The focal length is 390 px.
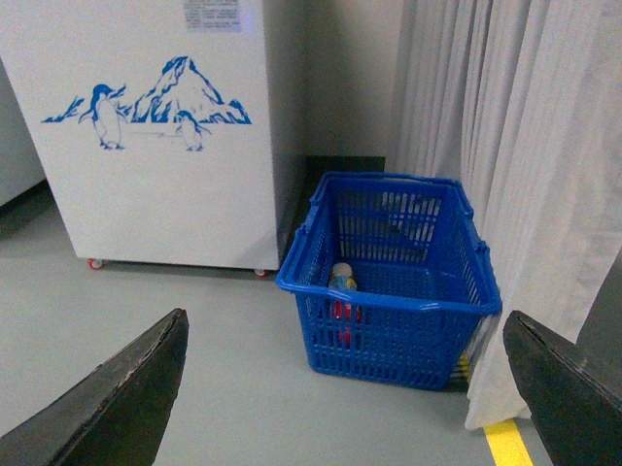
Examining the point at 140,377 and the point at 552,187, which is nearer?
the point at 140,377

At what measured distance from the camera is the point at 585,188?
1.342 ft

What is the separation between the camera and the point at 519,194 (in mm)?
500

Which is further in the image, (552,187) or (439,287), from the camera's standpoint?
(439,287)

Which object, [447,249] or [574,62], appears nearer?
[574,62]

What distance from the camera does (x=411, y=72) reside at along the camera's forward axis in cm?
93.1

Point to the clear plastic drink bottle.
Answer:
(340, 282)

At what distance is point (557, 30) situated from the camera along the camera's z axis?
0.41 m

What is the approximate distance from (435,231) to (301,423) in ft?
1.70

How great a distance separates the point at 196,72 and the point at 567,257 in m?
0.64

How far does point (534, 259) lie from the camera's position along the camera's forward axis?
1.552ft

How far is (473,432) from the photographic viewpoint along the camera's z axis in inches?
25.13

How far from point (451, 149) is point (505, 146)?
30.3cm

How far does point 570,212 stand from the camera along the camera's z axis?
42.5cm

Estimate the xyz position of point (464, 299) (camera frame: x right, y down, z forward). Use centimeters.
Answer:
(27.5, 11.2, 69.5)

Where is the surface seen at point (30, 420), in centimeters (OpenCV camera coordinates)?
(-4.7, 3.1, 6.4)

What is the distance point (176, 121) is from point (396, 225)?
537 mm

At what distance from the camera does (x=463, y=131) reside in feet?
2.50

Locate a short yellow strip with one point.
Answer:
(507, 442)
